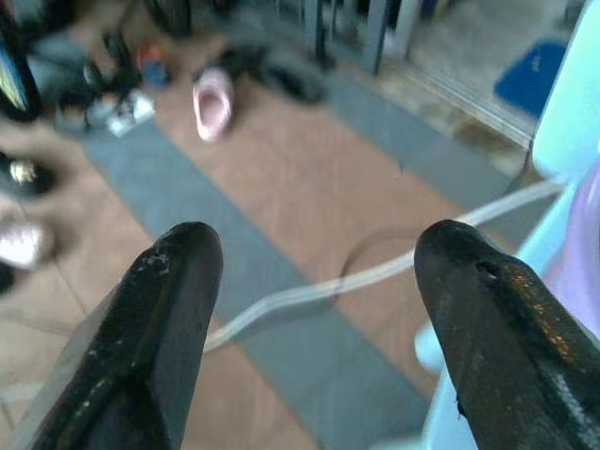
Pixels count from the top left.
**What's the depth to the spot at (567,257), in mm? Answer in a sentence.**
The distance between the lens and the spot at (567,257) is 246 millimetres.

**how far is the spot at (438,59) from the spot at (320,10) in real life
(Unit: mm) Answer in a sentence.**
Taking depth into account, the spot at (320,10) and the spot at (438,59) are 350 millimetres apart.

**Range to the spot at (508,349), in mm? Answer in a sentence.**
From where the picture was taken, the spot at (508,349) is about 66 millimetres away.

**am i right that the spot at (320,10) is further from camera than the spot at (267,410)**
Yes.

